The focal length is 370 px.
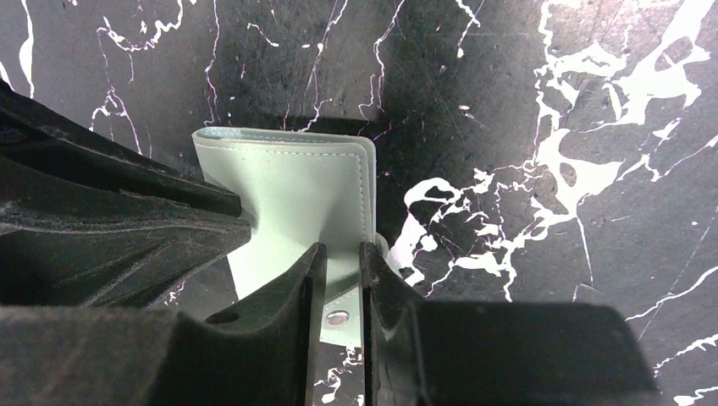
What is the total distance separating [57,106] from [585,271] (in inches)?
9.92

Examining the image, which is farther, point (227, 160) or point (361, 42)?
point (227, 160)

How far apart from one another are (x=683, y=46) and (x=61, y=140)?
0.564ft

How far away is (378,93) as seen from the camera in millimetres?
131

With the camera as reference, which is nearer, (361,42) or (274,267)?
(361,42)

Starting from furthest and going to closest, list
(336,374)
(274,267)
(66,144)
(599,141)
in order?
(336,374)
(274,267)
(599,141)
(66,144)

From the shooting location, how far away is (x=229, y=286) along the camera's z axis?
0.699ft

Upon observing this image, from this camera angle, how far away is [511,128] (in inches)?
4.90

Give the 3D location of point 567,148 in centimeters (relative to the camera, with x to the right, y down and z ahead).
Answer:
(7.0, -2.0, 12.3)

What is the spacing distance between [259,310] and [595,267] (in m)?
0.130

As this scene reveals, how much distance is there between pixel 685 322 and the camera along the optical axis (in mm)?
143

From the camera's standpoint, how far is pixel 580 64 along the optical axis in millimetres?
110

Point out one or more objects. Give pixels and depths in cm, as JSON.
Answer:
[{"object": "card holder", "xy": [296, 195], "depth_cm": 14.5}]

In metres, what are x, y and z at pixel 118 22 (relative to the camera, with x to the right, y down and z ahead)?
(-0.096, -0.074, 0.145)

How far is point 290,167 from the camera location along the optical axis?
0.139m

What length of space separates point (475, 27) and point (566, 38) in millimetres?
27

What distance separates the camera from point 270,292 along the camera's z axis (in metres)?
0.092

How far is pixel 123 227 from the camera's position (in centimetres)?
9.8
